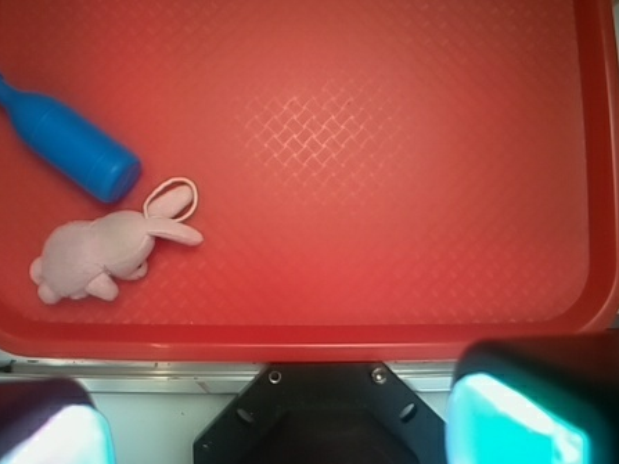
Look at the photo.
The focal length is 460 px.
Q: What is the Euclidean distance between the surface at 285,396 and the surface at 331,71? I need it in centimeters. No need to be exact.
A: I'd say 20 cm.
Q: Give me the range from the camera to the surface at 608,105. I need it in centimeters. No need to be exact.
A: Looks like 29 cm.
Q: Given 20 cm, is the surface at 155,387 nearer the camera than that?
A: Nope
